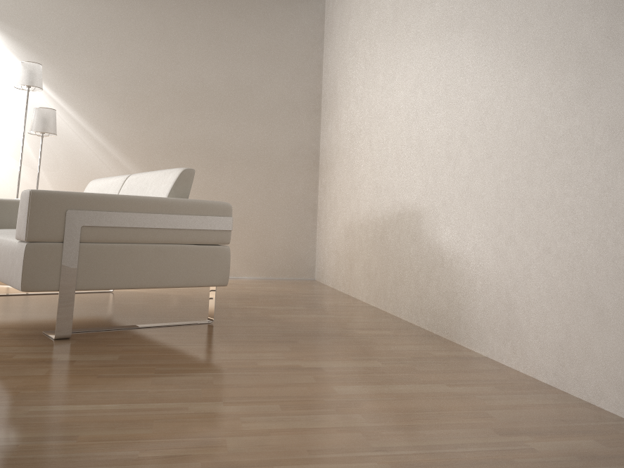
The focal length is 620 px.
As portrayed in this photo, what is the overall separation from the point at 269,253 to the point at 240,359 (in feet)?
11.2

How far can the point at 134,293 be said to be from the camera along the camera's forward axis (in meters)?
4.16

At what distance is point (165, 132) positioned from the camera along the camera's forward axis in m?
5.46

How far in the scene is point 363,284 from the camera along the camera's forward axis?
4172 mm

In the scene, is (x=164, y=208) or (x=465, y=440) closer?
(x=465, y=440)

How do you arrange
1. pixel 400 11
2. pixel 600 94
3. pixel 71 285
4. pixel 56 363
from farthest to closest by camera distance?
1. pixel 400 11
2. pixel 71 285
3. pixel 56 363
4. pixel 600 94

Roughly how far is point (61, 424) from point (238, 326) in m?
1.48

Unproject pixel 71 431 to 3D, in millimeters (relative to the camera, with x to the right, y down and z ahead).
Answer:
(-533, 432, 1457)

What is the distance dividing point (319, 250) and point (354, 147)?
4.53ft

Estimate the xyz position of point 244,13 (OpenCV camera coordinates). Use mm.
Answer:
(-638, -2056, 5572)

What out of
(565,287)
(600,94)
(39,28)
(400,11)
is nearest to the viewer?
(600,94)

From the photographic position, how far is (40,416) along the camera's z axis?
1559mm

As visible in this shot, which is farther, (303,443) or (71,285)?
(71,285)

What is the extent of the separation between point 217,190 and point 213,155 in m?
0.31

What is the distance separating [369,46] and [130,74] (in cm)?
237

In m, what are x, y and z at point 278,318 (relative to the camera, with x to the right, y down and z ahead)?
(-0.17, 0.43, 3.28)

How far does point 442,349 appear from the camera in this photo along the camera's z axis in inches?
101

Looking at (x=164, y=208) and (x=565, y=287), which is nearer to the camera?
(x=565, y=287)

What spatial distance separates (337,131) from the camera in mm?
5058

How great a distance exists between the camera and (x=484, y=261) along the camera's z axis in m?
2.47

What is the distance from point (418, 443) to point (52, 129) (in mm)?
4125

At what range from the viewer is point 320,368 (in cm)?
216

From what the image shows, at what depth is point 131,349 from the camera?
237 cm
